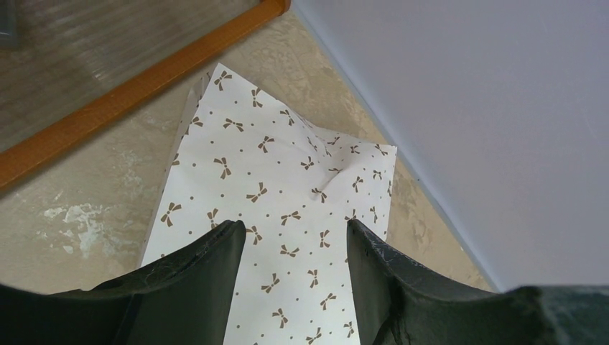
the depth at the point at (245, 149), in millimetres?
261
farther from camera: the point at (179, 307) than the point at (338, 116)?
No.
In this picture, how far from the camera is the point at (416, 34), in millimetres?
364
